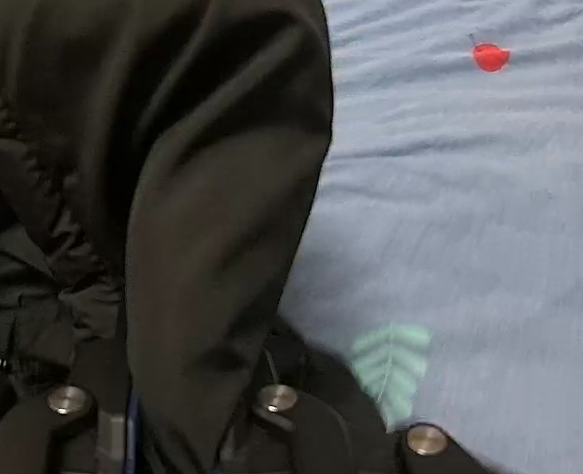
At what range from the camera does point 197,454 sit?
0.072 metres

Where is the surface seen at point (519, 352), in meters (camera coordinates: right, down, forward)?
(0.150, 0.075, 0.286)

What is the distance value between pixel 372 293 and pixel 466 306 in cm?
6.6

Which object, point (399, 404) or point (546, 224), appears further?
point (546, 224)

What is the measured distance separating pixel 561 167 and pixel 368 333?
209mm

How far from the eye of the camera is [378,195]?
36.9 cm

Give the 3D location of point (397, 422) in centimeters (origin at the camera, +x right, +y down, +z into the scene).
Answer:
(6.8, 11.1, 27.8)

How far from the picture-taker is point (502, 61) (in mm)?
434

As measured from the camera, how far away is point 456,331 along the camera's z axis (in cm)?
30.2

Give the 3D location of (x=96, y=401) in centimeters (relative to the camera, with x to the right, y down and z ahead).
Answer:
(-3.1, 2.9, 7.5)

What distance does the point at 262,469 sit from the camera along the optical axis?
0.072 metres

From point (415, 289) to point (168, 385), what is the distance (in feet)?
0.878

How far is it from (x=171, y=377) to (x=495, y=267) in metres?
0.293

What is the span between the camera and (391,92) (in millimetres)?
431

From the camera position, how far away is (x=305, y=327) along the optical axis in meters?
0.322

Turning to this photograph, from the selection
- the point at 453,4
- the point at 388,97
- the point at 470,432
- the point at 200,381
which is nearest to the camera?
the point at 200,381

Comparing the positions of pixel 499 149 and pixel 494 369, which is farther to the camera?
pixel 499 149

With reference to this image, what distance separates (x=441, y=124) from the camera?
0.400m

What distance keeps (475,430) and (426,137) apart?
23.3cm

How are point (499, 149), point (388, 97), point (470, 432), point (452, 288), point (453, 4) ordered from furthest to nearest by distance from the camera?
point (453, 4) → point (388, 97) → point (499, 149) → point (452, 288) → point (470, 432)

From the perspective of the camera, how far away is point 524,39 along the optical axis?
44.9 cm

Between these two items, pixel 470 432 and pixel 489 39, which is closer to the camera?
pixel 470 432

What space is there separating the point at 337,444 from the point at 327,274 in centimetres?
26.8
